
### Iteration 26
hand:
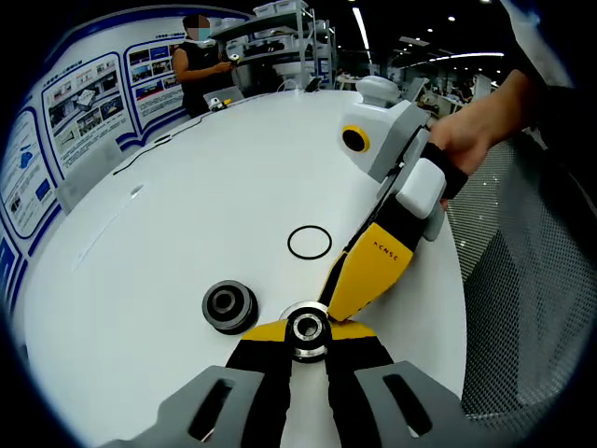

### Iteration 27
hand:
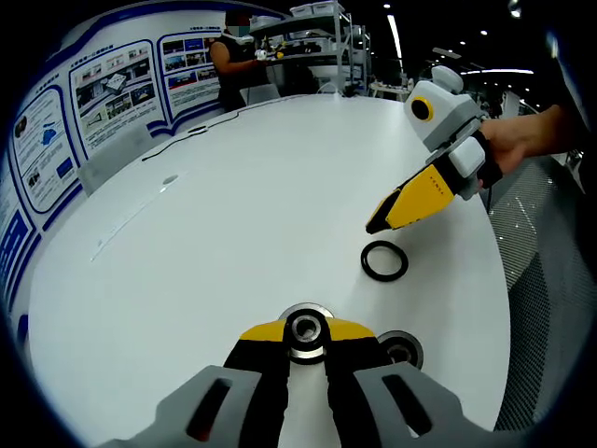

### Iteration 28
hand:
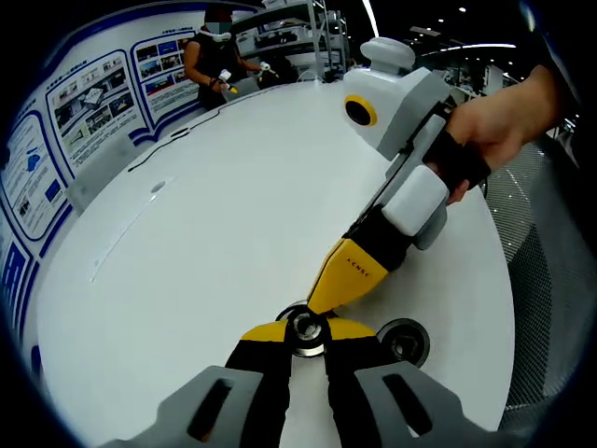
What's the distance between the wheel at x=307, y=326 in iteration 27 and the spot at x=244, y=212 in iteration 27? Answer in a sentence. The straight-line distance between the wheel at x=307, y=326 in iteration 27 and the spot at x=244, y=212 in iteration 27 is 6.6 inches.
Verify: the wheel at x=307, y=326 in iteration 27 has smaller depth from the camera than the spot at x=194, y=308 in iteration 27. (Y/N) Y
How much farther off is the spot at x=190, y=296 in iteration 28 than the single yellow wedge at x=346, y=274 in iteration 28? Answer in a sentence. The range offset of the spot at x=190, y=296 in iteration 28 beyond the single yellow wedge at x=346, y=274 in iteration 28 is 2.7 inches.
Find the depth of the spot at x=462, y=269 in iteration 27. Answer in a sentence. As far as I can tell, the spot at x=462, y=269 in iteration 27 is 6.1 inches from the camera.
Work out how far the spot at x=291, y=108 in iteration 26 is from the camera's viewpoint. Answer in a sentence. The z-distance from the camera to the spot at x=291, y=108 in iteration 26 is 27.5 inches.
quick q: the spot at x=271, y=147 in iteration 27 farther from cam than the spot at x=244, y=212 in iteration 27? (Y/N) Y
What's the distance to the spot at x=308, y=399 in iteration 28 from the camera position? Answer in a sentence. The spot at x=308, y=399 in iteration 28 appears at a camera distance of 3.9 inches.
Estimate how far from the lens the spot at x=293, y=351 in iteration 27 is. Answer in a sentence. Seen from the camera, the spot at x=293, y=351 in iteration 27 lies at a depth of 4.3 inches.
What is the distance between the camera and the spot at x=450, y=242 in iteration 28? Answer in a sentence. The estimated depth of the spot at x=450, y=242 in iteration 28 from the camera is 6.6 inches.
